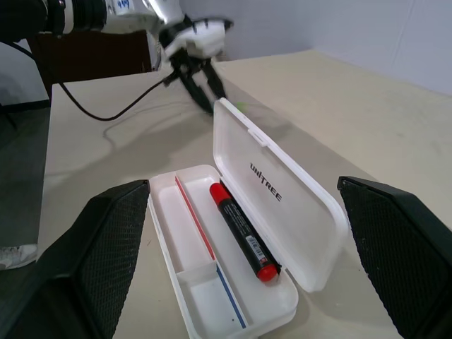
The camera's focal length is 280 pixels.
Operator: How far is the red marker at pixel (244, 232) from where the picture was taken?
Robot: 25.2cm
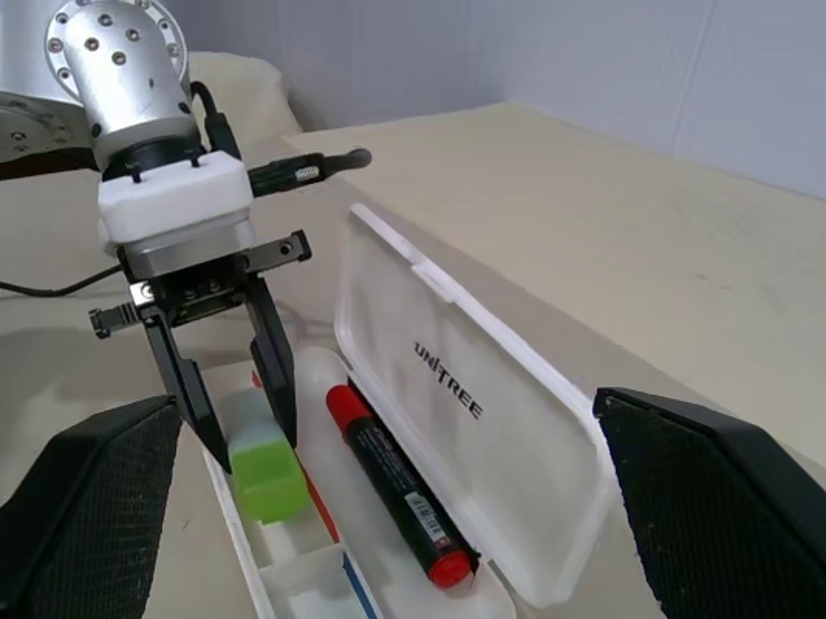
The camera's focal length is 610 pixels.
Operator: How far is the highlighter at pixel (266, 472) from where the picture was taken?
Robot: 25.8cm
